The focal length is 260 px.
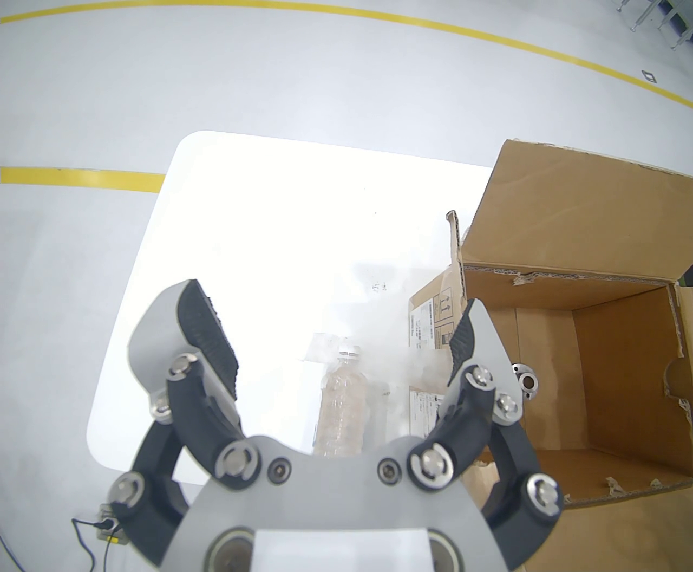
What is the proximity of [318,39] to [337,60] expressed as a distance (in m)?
0.213

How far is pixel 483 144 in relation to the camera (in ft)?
4.275

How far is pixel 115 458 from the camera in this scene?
344 mm

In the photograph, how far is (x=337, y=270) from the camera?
0.435 metres

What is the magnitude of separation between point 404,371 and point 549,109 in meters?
1.925

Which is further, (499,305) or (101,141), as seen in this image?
(101,141)

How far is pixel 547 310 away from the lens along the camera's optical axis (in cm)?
43.1

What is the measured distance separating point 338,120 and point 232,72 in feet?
2.185

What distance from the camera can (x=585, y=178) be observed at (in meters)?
0.215

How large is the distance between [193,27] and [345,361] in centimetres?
217.9

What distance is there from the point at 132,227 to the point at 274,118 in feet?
2.770

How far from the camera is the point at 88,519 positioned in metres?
0.782

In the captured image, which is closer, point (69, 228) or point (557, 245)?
point (557, 245)

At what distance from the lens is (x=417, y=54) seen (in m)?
1.448

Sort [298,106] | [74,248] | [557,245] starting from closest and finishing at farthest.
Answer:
[557,245] → [74,248] → [298,106]

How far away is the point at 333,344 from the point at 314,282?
4.09 inches

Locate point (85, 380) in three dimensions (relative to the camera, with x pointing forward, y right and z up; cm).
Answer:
(92.1, -95.8, -34.9)

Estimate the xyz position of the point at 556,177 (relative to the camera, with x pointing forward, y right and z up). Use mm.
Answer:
(217, 194, 98)

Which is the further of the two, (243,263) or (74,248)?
(74,248)

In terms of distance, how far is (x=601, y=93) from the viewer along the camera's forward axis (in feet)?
4.863

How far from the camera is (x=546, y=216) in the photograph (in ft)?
0.789

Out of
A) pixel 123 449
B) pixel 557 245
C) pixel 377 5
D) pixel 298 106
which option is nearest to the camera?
pixel 557 245

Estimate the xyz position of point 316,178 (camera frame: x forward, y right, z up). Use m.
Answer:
(0.480, -0.038, 0.206)
